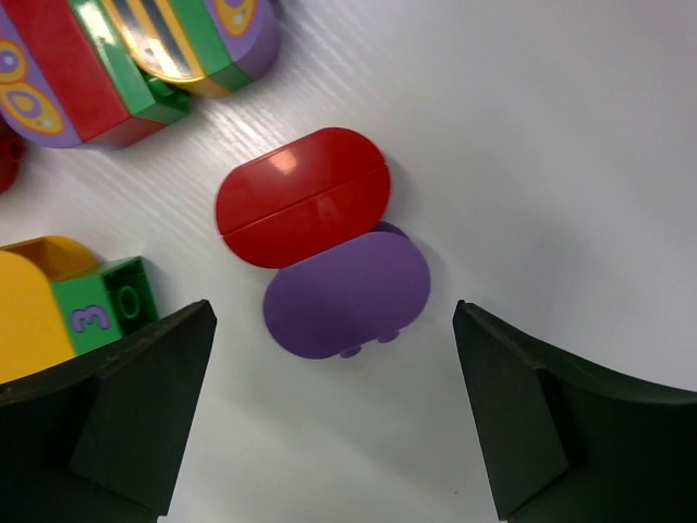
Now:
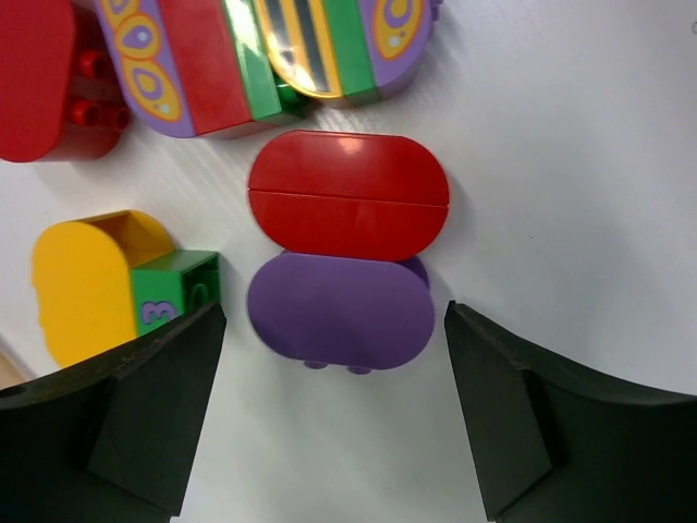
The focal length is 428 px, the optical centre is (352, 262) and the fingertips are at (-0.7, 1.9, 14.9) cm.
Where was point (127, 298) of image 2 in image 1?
[56, 311]
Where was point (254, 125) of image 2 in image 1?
[137, 124]
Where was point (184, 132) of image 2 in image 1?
[71, 141]
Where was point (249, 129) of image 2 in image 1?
[136, 130]
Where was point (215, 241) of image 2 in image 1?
[135, 246]
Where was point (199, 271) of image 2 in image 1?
[124, 276]
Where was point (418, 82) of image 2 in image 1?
[282, 58]
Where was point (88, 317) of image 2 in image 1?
[20, 341]
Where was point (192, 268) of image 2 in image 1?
[113, 271]
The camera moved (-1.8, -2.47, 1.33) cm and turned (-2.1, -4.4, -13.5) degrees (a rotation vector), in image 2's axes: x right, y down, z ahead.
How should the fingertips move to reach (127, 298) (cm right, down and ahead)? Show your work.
Match in image 1: (56, 311)
Lens distortion: small
With the camera's turn undone = (56, 311) rotated by (2.1, 4.4, 13.5) degrees = (101, 230)
Parallax in y = 230 - 298 = -68 px
Pixels from centre = 230 - 262 = -32 px
Depth = (focal length * move down - pixels from centre * move ahead) / parallax = (428 * (-2.47) - (-32) * 1.33) / (-68) = (-1057.16 - (-42.56)) / (-68) = -1014.6 / (-68) = 14.9 cm
Right of the camera = (x - centre x) * depth / focal length = (127 - 352) * 14.9 / 428 = -7.8 cm
Down from the camera = (y - centre y) * depth / focal length = (298 - 262) * 14.9 / 428 = 1.3 cm
Offset = (right, down, depth) - fingertips = (-7.8, 1.3, 14.9) - (-0.7, 1.9, 14.9) = (-7.1, -0.6, 0.0) cm
Would the fingertips close on that exact spot? no
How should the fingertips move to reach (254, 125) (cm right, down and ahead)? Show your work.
Match in image 1: (137, 124)
Lens distortion: small
With the camera's turn undone = (137, 124) rotated by (2.1, 4.4, 13.5) degrees = (212, 69)
Parallax in y = 69 - 125 = -56 px
Pixels from centre = 69 - 262 = -193 px
Depth = (focal length * move down - pixels from centre * move ahead) / parallax = (428 * (-2.47) - (-193) * 1.33) / (-56) = (-1057.16 - (-256.69)) / (-56) = -800.47 / (-56) = 14.3 cm
Right of the camera = (x - centre x) * depth / focal length = (254 - 352) * 14.3 / 428 = -3.3 cm
Down from the camera = (y - centre y) * depth / focal length = (125 - 262) * 14.3 / 428 = -4.6 cm
Offset = (right, down, depth) - fingertips = (-3.3, -4.6, 14.3) - (-0.7, 1.9, 14.9) = (-2.6, -6.5, -0.6) cm
Would the fingertips close on that exact spot? no
